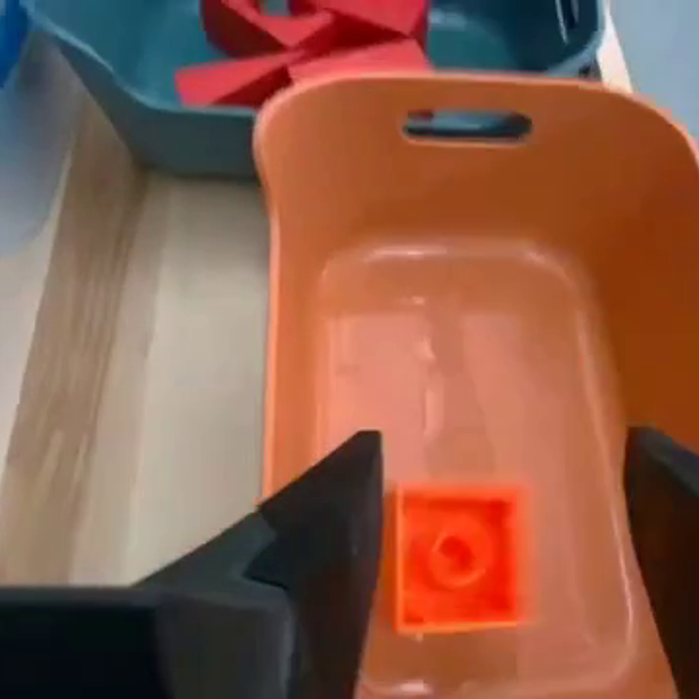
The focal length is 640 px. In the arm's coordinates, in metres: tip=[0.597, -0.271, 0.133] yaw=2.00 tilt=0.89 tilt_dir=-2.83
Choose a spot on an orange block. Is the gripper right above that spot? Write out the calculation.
Orange block: at (457, 556)
Where the gripper would land: (418, 585)
Offset right in the picture ≈ 0.007 m
Offset up in the picture ≈ 0.002 m
Picture right, in the arm's axes = (cos(yaw), sin(yaw)) = (cos(2.00), sin(2.00)) = (-0.416, 0.909)
Picture up, in the arm's axes = (-sin(yaw), cos(yaw)) = (-0.909, -0.416)
Move = offset right × picture right + offset up × picture up = 0.007 × (-0.416, 0.909) + 0.002 × (-0.909, -0.416) = (-0.005, 0.006) m
Target = tip + move = (0.597, -0.271) + (-0.005, 0.006) = (0.592, -0.265) m
Length of the move = √((-0.005)² + 0.006²) = 0.008 m
Lined up (within 0.02 m)? 0.008 < 0.02, so yes
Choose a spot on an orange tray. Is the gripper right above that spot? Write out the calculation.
Orange tray: at (686, 331)
Where the gripper would land: (418, 585)
Offset right in the picture ≈ 0.080 m
Offset up in the picture ≈ 0.072 m
Picture right, in the arm's axes = (cos(yaw), sin(yaw)) = (cos(2.00), sin(2.00)) = (-0.416, 0.909)
Picture up, in the arm's axes = (-sin(yaw), cos(yaw)) = (-0.909, -0.416)
Move = offset right × picture right + offset up × picture up = 0.080 × (-0.416, 0.909) + 0.072 × (-0.909, -0.416) = (-0.099, 0.043) m
Target = tip + move = (0.597, -0.271) + (-0.099, 0.043) = (0.498, -0.228) m
Length of the move = √((-0.099)² + 0.043²) = 0.108 m
Lined up (within 0.02 m)? 0.108 ≥ 0.02, so no
